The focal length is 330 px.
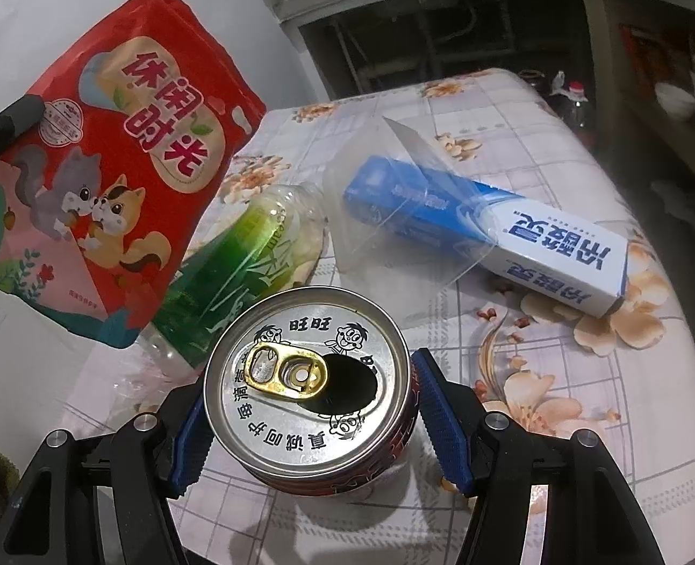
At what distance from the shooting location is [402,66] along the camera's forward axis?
1.29m

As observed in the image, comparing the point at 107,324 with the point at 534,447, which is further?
the point at 107,324

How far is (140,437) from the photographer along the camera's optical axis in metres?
0.06

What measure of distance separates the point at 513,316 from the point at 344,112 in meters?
0.54

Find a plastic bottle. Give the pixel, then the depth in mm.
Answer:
[235, 266], 237 mm

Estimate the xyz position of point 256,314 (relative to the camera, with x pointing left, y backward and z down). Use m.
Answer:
(0.028, -0.100, 0.010)

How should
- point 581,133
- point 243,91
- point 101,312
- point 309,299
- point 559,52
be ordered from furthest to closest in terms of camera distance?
point 559,52
point 581,133
point 243,91
point 101,312
point 309,299

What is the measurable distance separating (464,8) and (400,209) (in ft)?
4.28

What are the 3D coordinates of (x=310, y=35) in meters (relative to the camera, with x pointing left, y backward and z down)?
(0.124, -0.993, -0.935)

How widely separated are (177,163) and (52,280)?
3.48 inches

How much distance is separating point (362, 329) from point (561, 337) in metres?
0.15

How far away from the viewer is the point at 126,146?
0.12 metres

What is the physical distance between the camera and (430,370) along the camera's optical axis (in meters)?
0.10

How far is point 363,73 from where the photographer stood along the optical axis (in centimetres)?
137.6

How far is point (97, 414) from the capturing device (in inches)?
9.50

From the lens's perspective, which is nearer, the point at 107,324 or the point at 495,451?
the point at 495,451

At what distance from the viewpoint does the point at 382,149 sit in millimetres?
242

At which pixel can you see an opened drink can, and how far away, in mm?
(308,395), 79 mm

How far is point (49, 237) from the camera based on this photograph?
0.10m
